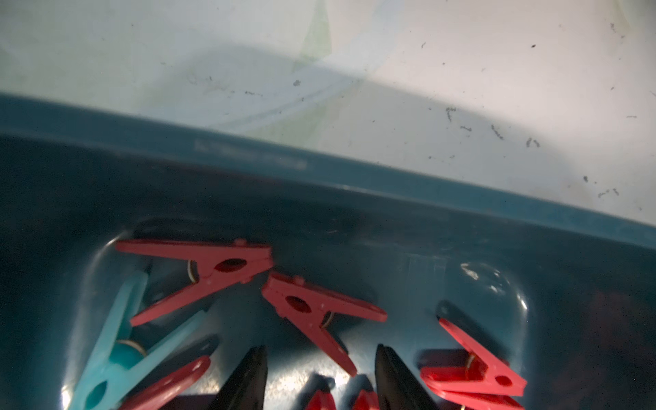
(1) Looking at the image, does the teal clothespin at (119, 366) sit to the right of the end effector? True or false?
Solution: false
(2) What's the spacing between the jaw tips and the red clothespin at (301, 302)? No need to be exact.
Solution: Estimated at 0.02 meters.
